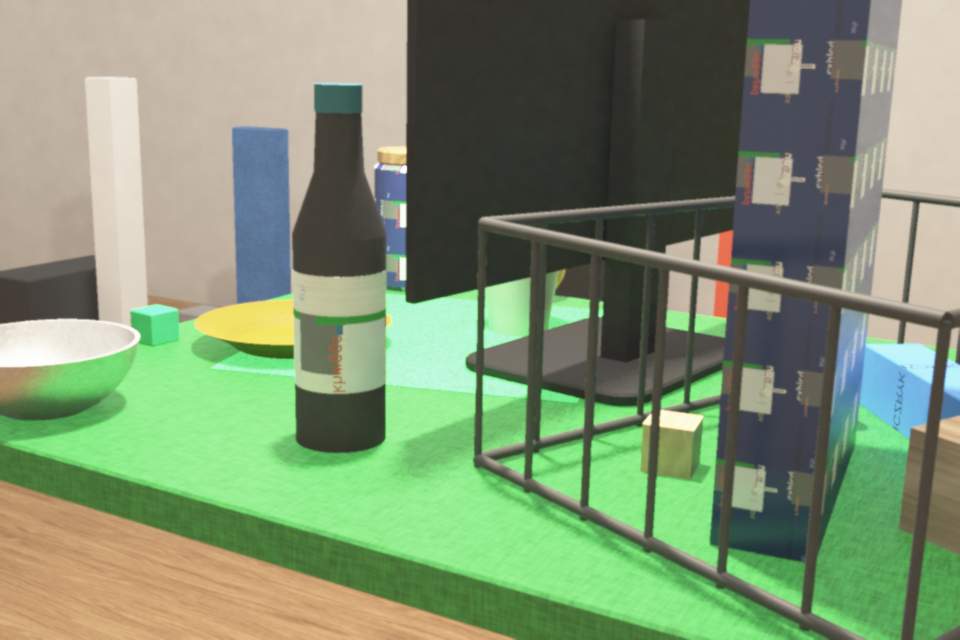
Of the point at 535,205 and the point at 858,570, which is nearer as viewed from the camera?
the point at 858,570

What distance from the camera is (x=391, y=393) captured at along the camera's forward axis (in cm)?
83.0

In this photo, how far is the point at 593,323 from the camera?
1.903 feet

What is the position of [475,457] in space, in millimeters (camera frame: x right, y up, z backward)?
(-3, -85, -679)

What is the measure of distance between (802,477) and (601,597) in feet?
0.40

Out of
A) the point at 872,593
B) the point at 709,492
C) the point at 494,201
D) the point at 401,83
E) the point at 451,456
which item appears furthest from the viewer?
the point at 401,83

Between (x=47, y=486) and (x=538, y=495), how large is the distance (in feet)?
1.03

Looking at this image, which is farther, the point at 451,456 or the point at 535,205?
the point at 535,205

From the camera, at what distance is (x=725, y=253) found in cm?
222.5

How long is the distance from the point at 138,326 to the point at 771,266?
60.9 cm

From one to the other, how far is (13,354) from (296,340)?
255mm

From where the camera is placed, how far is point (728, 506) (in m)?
0.52

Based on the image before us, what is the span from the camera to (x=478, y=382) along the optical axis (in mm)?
669

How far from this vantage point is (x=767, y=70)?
1.701 ft

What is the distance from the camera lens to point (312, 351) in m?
0.69

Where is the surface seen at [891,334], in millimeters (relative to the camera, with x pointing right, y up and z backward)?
(1218, -43, -3235)

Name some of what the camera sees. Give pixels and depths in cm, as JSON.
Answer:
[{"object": "block", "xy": [155, 324], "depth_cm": 94.6}, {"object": "bottle", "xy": [339, 288], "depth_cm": 67.7}]

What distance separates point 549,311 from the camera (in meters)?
1.02
